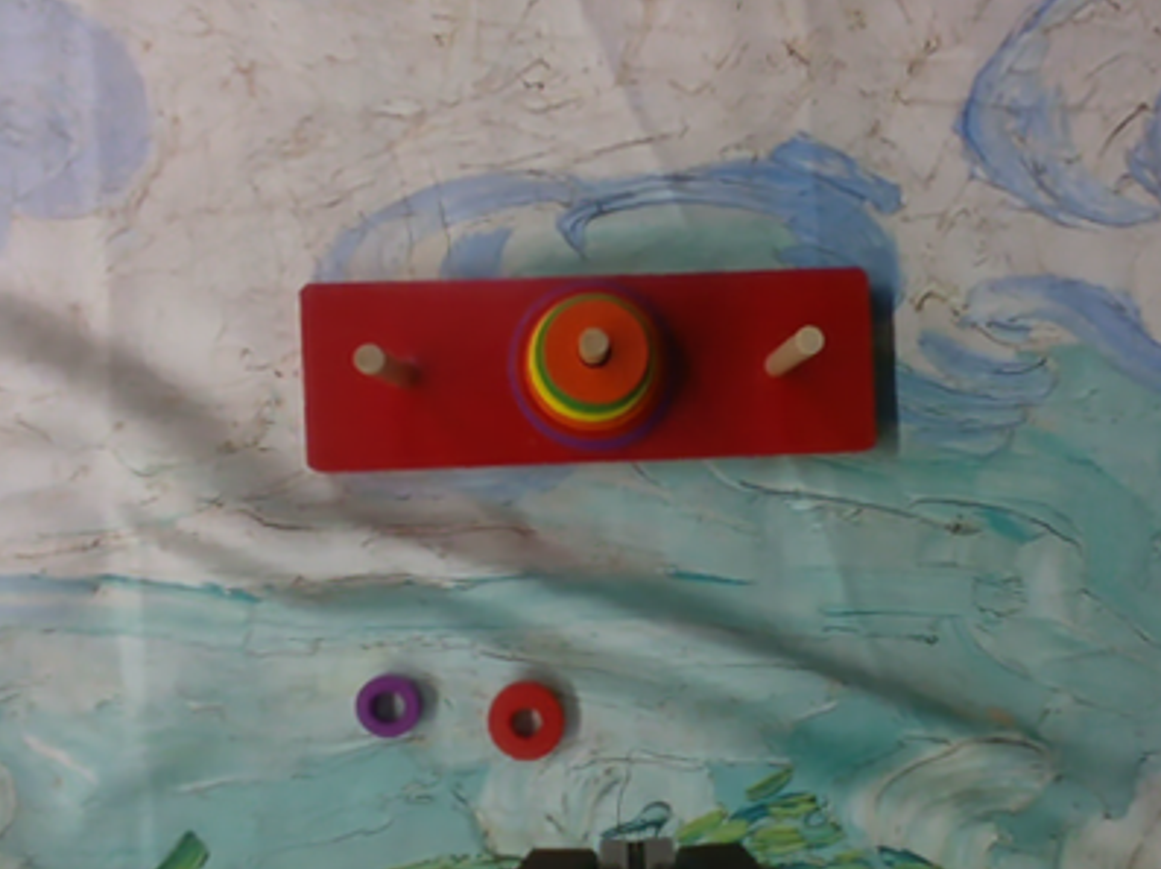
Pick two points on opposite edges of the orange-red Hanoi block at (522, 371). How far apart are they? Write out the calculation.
Real size ≈ 17.8 cm
Edge pixels: (306, 378), (873, 360)
Apparent size = √((873 − 306)² + (378 − 360)²) = 567 px
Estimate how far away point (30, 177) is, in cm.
41.8
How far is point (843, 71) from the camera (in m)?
0.433
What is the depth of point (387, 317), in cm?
41.3
